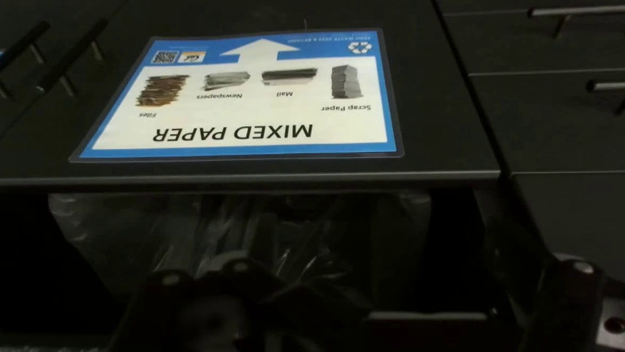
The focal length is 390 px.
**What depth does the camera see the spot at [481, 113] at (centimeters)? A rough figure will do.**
It's about 36 cm away.

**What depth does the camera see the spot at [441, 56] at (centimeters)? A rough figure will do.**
It's about 42 cm away.

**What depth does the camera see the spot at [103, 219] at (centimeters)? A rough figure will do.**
It's about 42 cm away.

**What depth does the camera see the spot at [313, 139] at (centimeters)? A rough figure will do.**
It's about 34 cm away.

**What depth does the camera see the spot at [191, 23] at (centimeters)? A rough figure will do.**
It's about 53 cm away.

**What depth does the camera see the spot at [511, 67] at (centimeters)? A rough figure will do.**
It's about 40 cm away.

